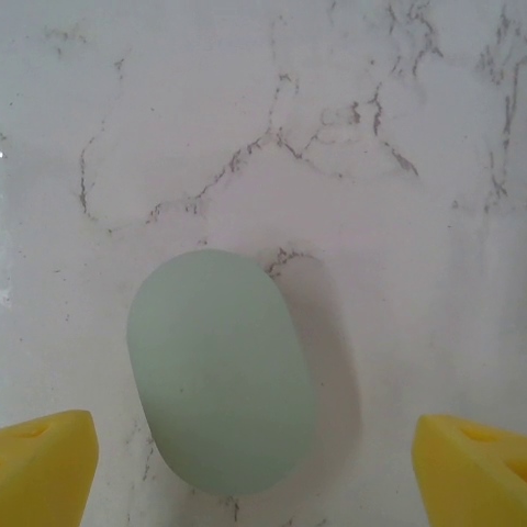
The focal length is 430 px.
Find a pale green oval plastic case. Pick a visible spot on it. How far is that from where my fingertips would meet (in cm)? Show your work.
Where the fingertips would meet: at (258, 426), depth: about 9.4 cm
Pale green oval plastic case: at (220, 371), depth: about 9.8 cm
Ahead = object depth - fingertip depth = 9.8 - 9.4 = 0.4 cm
Right of the fingertips: about -0.9 cm
Down from the fingertips: about -1.1 cm
Straight-line distance = sqrt(ahead^2 + right^2 + down^2) = sqrt(0.4^2 + (-0.9)^2 + (-1.1)^2) = 1.5 cm
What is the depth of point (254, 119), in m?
0.13
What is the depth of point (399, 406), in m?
0.12
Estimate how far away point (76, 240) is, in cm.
12.8
